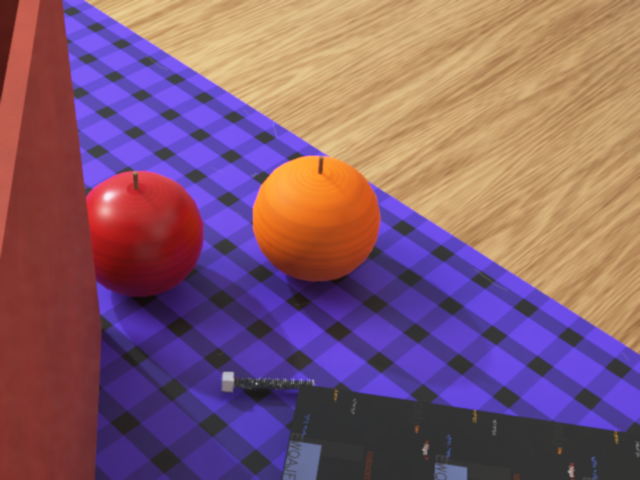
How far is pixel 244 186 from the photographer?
60.9 cm

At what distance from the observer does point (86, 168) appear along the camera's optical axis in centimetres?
61.2

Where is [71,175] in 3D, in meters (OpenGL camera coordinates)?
(-0.098, 0.026, -0.403)

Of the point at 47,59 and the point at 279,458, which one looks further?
the point at 279,458

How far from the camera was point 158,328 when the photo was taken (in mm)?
521

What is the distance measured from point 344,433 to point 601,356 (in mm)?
152

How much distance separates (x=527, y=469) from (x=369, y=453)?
0.07 meters

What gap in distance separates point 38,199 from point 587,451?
280mm

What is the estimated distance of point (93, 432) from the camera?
1.493 feet

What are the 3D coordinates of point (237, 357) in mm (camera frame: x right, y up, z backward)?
(-41, -59, -510)

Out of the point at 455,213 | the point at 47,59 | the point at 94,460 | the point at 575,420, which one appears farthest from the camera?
the point at 455,213

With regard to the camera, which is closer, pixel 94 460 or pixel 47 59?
pixel 47 59

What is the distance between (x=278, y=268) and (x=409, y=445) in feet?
0.42

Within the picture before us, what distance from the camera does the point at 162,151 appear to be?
24.74 inches

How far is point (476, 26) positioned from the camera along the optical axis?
7.460ft

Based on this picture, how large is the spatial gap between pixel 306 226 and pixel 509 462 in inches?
5.93

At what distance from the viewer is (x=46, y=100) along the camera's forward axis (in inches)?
13.20

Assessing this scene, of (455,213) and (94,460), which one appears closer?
(94,460)

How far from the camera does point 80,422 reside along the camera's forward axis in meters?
0.40

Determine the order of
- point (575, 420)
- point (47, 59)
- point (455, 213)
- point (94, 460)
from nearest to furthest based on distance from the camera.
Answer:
point (47, 59) → point (94, 460) → point (575, 420) → point (455, 213)

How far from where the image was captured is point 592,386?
511mm

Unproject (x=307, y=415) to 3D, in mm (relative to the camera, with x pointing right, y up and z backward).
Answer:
(-6, -81, -468)

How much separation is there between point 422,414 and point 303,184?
0.428ft
